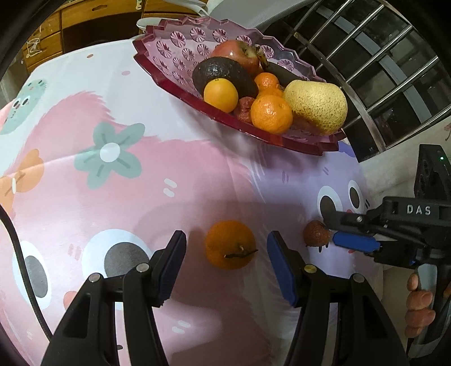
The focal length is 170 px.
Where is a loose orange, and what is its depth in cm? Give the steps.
Location: (230, 244)
Edges: (205, 248), (255, 242)
Apparent size = sqrt((255 - 205)^2 + (248 - 242)^2) = 50 px
Actual size ≈ 3.7 cm
Depth = focal length * actual size / apparent size = 170 * 3.7 / 50 = 12.6 cm
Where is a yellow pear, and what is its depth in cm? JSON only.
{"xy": [316, 105], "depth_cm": 12.6}
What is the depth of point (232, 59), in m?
0.165
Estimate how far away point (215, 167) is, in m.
0.168
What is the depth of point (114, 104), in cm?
14.7
